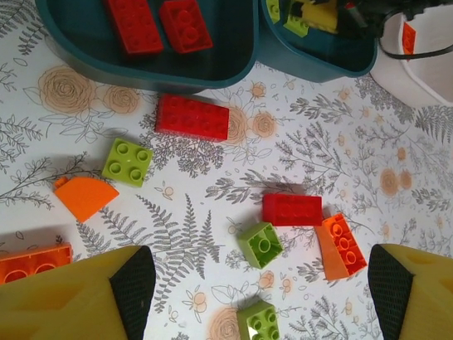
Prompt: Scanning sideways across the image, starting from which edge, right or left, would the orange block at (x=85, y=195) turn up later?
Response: Right

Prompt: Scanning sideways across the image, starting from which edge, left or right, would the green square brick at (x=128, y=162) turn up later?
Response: Right

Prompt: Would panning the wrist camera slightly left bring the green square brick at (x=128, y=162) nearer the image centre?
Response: Yes

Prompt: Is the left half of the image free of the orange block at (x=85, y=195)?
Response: No

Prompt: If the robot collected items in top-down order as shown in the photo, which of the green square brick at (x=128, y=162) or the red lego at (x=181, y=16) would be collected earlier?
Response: The red lego

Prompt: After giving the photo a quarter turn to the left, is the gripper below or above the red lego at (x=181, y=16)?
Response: Above

